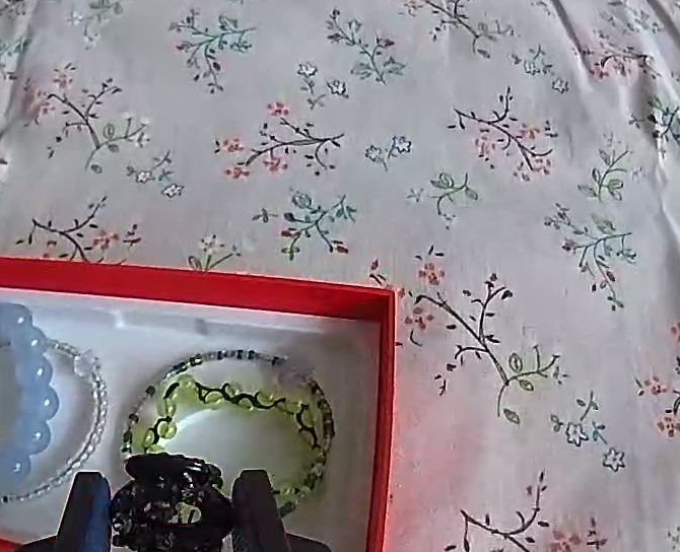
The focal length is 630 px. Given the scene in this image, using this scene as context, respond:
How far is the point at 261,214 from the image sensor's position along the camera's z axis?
0.885ft

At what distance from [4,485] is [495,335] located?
7.20 inches

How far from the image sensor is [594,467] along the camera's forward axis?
209mm

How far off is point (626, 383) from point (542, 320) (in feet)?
0.143

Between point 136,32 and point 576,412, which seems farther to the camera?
point 136,32

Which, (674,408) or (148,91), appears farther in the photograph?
(148,91)

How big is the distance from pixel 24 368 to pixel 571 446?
192 millimetres

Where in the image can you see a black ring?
(170, 511)

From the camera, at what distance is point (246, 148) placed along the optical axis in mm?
297

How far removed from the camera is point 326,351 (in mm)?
190

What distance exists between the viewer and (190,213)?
269mm

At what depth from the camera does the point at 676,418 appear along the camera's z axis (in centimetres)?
22.0

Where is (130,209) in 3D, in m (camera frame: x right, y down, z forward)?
(-0.093, -0.031, 0.269)

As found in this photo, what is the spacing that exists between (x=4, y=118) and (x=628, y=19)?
39.3 cm

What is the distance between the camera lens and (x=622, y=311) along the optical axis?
0.250 m

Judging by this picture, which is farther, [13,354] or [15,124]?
[15,124]

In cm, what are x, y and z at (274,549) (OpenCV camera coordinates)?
(-0.8, 4.1, 8.7)

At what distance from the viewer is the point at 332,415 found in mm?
177
